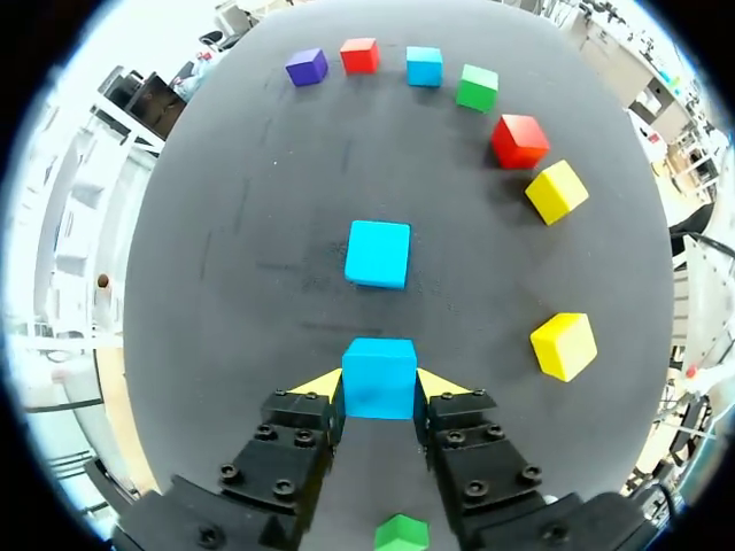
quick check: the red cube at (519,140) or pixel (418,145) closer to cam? The red cube at (519,140)
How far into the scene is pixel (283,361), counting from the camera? Approx. 15.0 cm
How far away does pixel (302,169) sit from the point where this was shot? Approx. 16.5 cm
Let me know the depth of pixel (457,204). Approx. 15.0 cm
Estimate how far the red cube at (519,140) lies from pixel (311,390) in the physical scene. Approx. 18.4 cm
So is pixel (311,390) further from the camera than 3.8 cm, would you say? Yep
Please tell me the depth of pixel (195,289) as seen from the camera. Approx. 16.5 cm
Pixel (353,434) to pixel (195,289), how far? Approx. 17.2 cm
